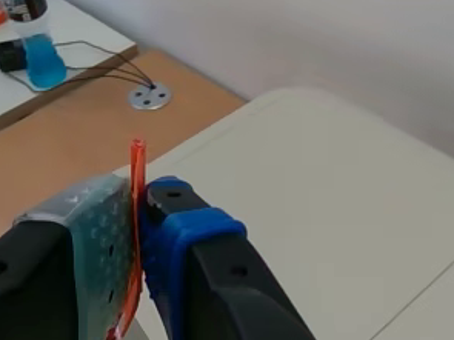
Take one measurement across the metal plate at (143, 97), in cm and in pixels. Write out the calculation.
True size ≈ 7.2 cm
Edge pixels: (130, 101), (171, 93)
Size in pixels = √((171 - 130)² + (101 - 93)²) = 42 px
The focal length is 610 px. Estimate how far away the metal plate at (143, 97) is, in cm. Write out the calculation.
Distance from the camera = focal length × true size / size in pixels = 610 × 7.2 / 42 = 104.6 cm
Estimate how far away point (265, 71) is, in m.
0.94
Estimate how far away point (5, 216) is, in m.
0.88
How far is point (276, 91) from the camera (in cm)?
65.8
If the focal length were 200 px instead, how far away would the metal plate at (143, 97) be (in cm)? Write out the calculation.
Distance from the camera = focal length × true size / size in pixels = 200 × 7.2 / 42 = 34.3 cm
